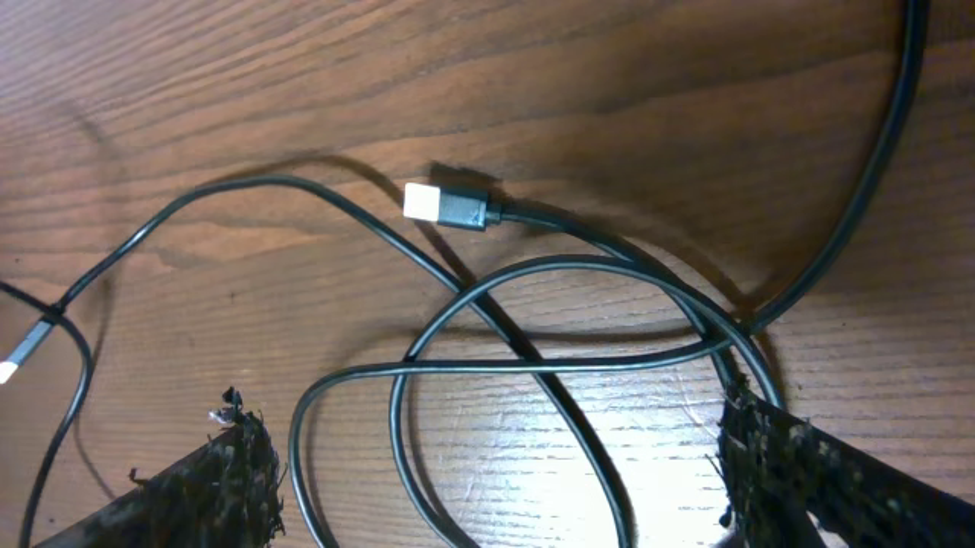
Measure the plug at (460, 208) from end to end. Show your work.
Actual size ≈ 3.5 cm
Endpoints: (403, 201), (499, 213)
Size in the image = √((499 − 403)² + (213 − 201)²) = 97 px
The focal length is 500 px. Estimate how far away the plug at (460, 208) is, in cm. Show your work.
Depth = focal length × actual size / size in the image = 500 × 3.5 / 97 = 18.0 cm
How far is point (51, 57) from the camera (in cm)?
27.5
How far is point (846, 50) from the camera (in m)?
0.134
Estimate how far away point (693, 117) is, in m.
0.149
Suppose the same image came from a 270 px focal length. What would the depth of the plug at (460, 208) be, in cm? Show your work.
Depth = focal length × actual size / size in the image = 270 × 3.5 / 97 = 9.7 cm
